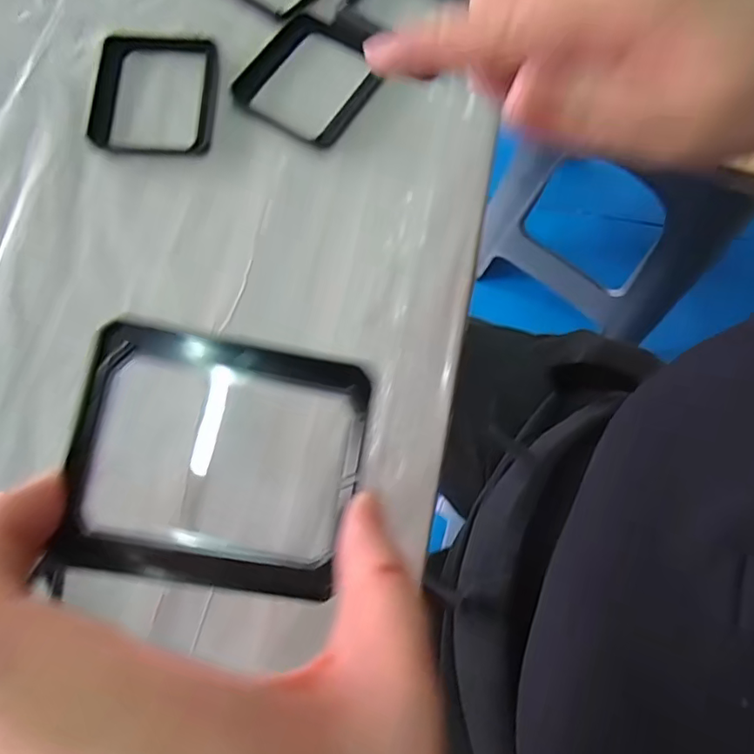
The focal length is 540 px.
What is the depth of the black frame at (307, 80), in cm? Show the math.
Edge pixels: (351, 28), (273, 126)
Real size ~ 7.5 cm
Size in pixels = sqrt((351 - 273)**2 + (126 - 28)**2) = 125 px
Distance from the camera = focal length * real size / size in pixels = 540 * 7.5 / 125 = 32.4 cm
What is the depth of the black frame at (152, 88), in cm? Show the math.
Edge pixels: (93, 95), (217, 95)
Real size ~ 7.2 cm
Size in pixels = 217 - 93 = 124 px
Distance from the camera = focal length * real size / size in pixels = 540 * 7.2 / 124 = 31.4 cm
